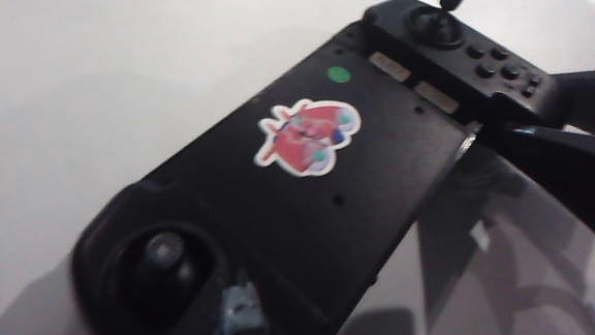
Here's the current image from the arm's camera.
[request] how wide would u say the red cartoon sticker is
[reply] 3.7 cm
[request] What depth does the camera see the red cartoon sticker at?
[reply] 18.7 cm
